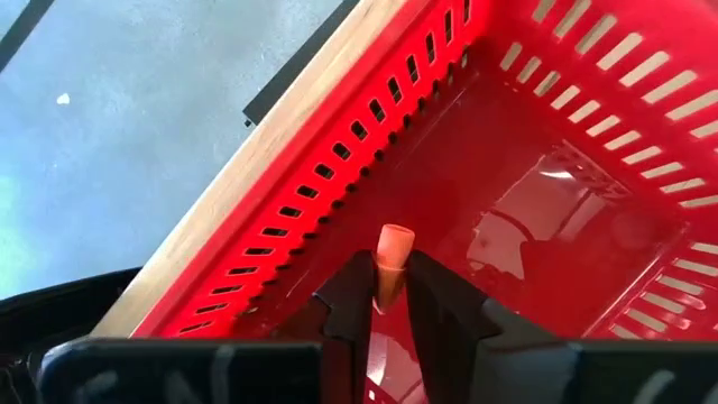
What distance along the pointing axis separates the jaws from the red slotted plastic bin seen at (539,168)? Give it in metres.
0.024
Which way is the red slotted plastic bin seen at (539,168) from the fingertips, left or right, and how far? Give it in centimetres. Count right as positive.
5.0
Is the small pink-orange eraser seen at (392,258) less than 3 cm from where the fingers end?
Yes.
